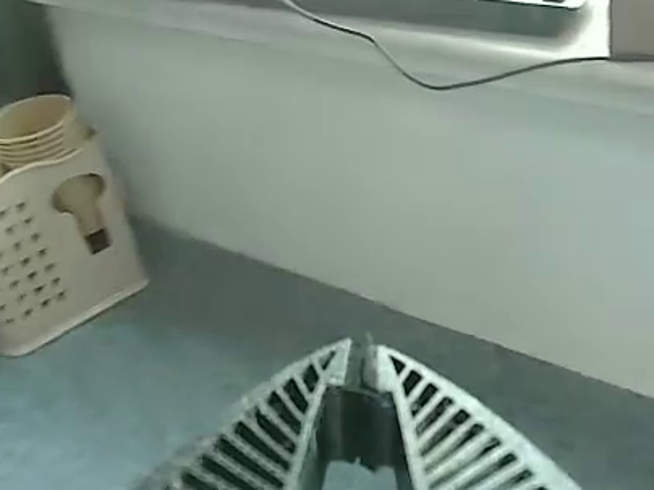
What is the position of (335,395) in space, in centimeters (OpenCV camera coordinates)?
(0.2, 2.4, 11.8)

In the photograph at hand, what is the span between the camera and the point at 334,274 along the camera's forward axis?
0.705 metres

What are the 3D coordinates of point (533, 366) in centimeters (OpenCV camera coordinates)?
(16.8, 10.0, 58.4)

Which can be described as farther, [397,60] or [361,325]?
[361,325]

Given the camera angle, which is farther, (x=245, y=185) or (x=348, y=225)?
(x=245, y=185)

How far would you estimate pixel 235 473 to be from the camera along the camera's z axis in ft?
0.325

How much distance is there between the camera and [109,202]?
0.726 meters

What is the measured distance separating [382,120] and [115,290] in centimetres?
33.9

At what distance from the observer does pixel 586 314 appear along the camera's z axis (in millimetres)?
536

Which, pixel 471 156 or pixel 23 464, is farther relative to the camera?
pixel 23 464

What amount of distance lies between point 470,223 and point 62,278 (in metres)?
0.383

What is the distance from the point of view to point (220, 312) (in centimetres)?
70.3

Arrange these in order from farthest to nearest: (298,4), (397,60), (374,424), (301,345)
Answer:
1. (301,345)
2. (298,4)
3. (397,60)
4. (374,424)

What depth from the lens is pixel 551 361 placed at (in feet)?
1.915

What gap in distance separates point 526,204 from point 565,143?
0.205ft

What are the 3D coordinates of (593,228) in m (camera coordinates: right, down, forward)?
(0.186, -0.011, 0.493)

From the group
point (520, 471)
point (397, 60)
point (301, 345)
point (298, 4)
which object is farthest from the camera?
point (301, 345)

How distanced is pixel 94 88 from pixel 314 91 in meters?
0.307

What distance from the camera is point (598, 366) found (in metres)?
0.556

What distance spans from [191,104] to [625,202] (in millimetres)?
416

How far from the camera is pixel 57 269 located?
0.701 meters

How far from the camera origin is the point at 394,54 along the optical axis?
489mm

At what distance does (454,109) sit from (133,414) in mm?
348
